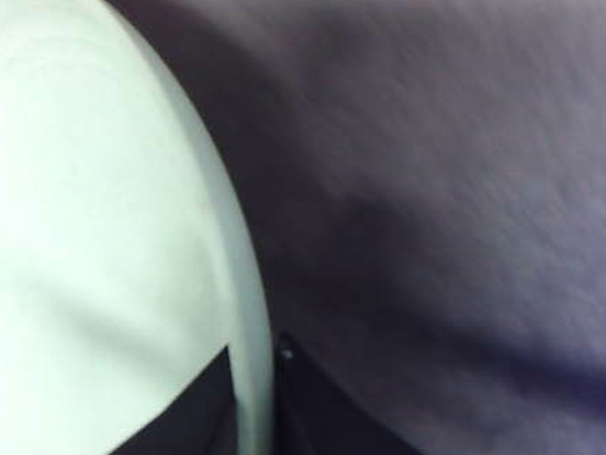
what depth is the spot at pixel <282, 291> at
Its depth is about 17.5 cm.
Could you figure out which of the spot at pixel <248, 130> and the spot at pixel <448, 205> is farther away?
My answer is the spot at pixel <248, 130>.
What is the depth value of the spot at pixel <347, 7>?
Looks like 17.0 cm.
